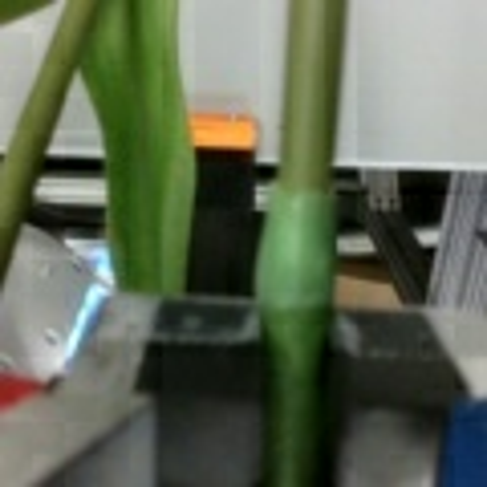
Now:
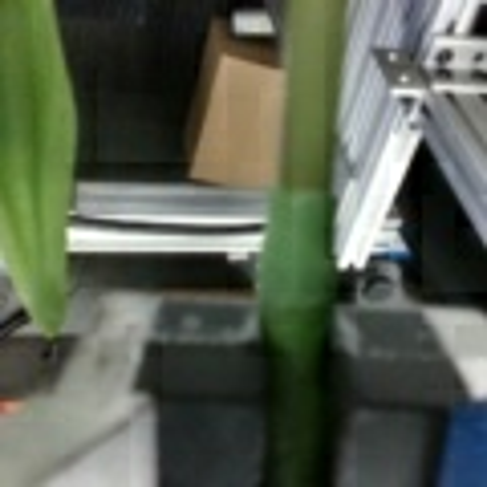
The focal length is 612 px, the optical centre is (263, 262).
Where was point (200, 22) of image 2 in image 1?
hidden
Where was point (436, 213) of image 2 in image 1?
out of view
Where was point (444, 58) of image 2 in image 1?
out of view
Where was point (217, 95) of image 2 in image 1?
hidden
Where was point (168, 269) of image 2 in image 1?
out of view
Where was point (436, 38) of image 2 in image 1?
out of view
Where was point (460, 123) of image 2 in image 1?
out of view
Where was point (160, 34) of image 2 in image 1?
hidden
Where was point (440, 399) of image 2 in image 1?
on the gripper
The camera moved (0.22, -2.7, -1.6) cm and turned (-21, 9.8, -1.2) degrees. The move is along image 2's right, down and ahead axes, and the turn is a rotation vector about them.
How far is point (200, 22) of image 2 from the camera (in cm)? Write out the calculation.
In image 1: hidden, so can't triangulate
Estimated depth: about 139.1 cm
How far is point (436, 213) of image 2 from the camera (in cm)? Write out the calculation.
In image 1: out of view, so can't triangulate
Estimated depth: about 58.0 cm
